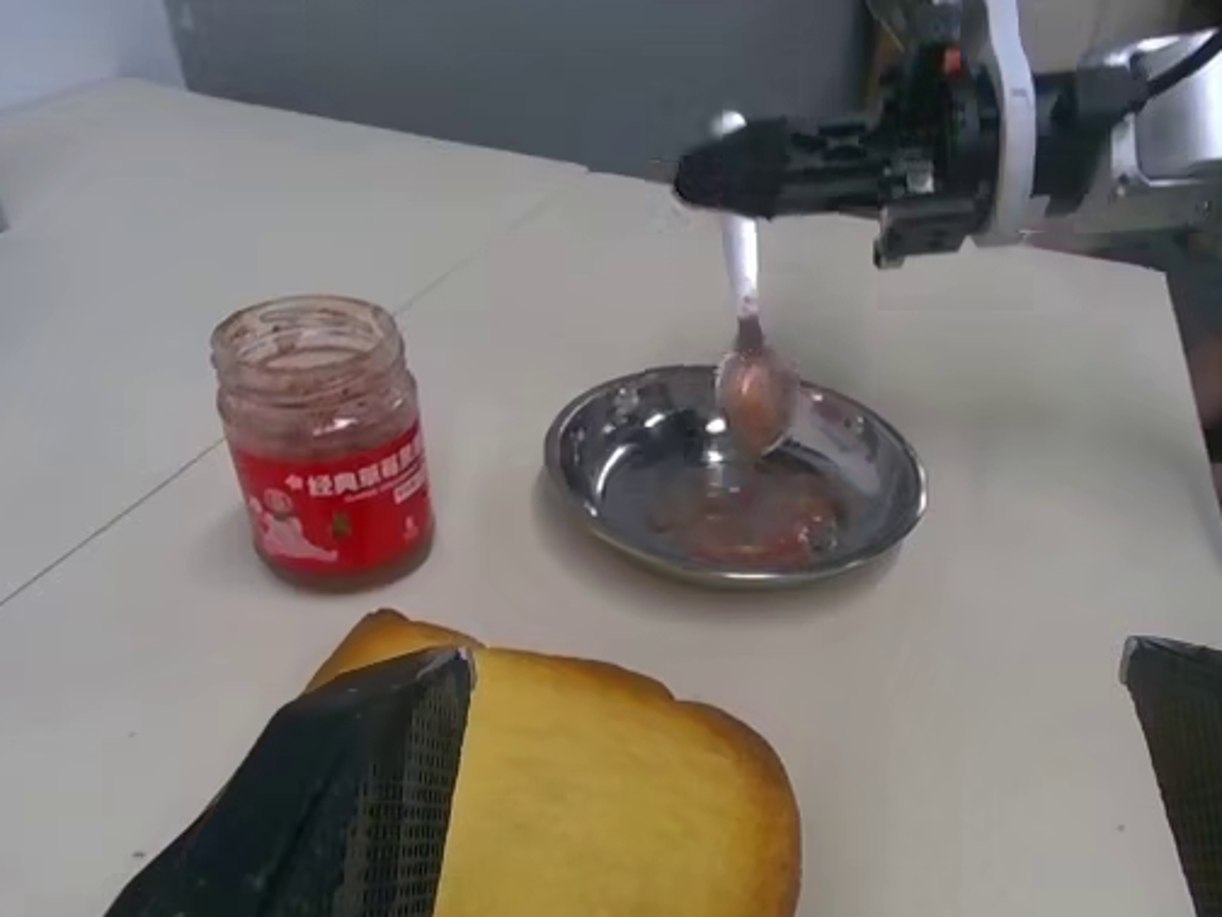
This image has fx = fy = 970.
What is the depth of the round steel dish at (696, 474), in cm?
34.7
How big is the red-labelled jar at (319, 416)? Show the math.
True span ≈ 9.1 cm
Opposite edges: (303, 296), (344, 587)
Span in pixels = sqrt((344 - 303)^2 + (587 - 296)^2) = 294 px
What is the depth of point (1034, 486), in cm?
40.1
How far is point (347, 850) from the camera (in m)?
0.067
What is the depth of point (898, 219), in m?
0.325
